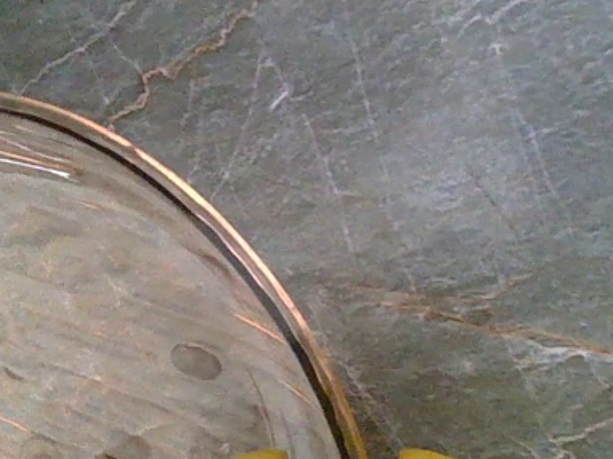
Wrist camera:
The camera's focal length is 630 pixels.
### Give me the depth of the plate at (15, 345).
12 cm

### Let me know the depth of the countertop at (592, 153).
7 cm

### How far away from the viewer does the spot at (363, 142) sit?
8 cm

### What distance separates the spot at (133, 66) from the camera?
10 cm

